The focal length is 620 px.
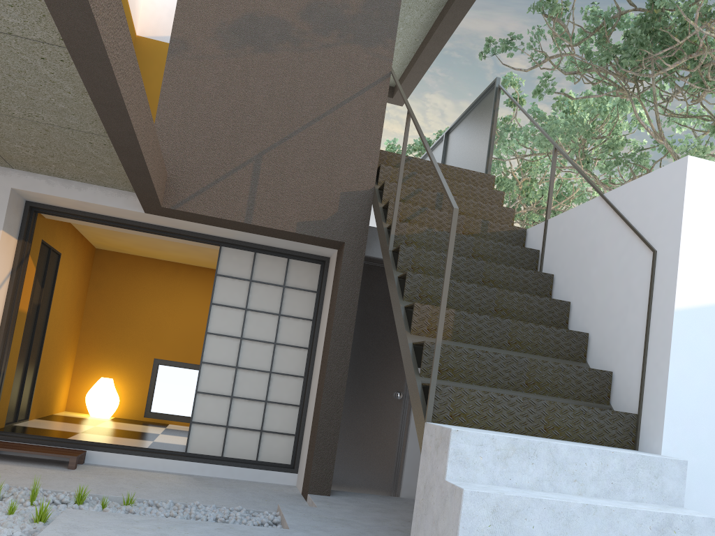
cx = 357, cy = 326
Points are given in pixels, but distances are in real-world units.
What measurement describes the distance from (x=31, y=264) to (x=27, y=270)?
11cm

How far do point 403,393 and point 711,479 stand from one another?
8.85ft

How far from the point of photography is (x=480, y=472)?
2593 mm

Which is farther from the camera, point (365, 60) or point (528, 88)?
point (528, 88)

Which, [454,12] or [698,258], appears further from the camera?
[454,12]

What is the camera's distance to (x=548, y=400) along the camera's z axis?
10.9ft

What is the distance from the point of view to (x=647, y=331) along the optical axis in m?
3.19

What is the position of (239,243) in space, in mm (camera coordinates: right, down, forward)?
(-1030, -721, 5395)

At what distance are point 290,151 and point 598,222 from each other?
239 cm

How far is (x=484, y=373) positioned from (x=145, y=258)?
5864mm

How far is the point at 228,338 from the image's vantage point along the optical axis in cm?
542

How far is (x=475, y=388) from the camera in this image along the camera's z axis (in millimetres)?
3223

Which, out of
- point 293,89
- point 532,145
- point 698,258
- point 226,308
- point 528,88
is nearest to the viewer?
point 698,258

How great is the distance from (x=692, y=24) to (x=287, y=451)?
15.8 feet

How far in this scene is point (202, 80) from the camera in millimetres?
4749

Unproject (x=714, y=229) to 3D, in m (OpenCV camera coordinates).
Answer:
(1.81, -0.49, 3.13)

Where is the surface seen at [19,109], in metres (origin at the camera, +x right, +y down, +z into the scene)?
(-1.91, -1.22, 3.49)

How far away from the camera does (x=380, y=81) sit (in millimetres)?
5068

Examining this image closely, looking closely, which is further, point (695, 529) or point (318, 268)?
point (318, 268)

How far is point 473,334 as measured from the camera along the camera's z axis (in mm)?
3540

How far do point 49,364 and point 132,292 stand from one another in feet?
5.20

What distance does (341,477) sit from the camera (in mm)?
5193

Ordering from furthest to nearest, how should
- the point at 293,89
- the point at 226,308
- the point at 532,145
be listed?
1. the point at 532,145
2. the point at 226,308
3. the point at 293,89
